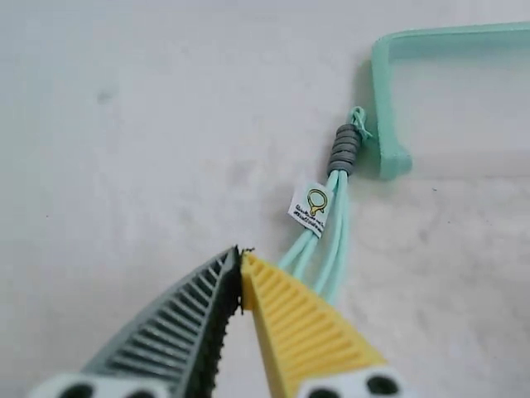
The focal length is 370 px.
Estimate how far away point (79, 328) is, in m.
0.205
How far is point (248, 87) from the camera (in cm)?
28.3
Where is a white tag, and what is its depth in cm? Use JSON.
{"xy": [311, 201], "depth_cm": 21.3}
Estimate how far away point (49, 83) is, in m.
0.303
